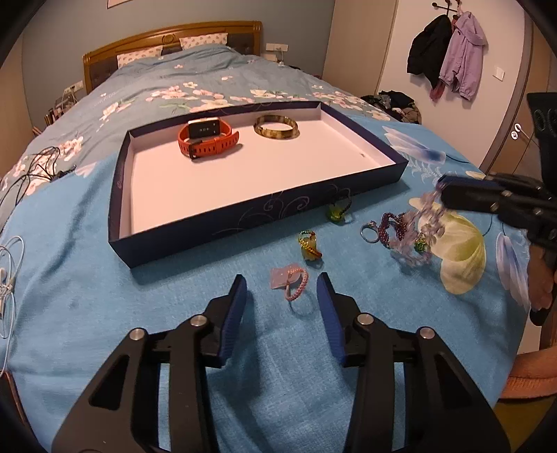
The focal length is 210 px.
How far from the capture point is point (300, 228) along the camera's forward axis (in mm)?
169

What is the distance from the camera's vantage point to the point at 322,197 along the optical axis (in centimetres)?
17.8

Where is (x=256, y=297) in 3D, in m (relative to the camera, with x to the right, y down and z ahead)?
(-0.015, 0.045, 0.128)

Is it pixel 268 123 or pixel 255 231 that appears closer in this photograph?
pixel 255 231

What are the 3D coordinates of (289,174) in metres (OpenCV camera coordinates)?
(0.008, -0.050, 0.213)

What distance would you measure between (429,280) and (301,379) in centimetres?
13.2

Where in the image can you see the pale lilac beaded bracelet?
(422, 222)

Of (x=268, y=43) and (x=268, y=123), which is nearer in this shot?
(x=268, y=123)

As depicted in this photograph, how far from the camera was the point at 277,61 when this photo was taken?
6.104 ft

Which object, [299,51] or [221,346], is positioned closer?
[221,346]

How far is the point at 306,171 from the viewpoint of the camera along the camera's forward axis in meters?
0.22

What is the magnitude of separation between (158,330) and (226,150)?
0.20 metres

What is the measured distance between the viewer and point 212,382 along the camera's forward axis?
0.09 meters

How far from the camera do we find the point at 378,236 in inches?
6.81

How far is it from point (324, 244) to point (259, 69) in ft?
4.37

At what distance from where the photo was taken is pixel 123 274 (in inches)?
4.78

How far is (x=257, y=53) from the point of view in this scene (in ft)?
5.38

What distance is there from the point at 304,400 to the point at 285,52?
2.65m
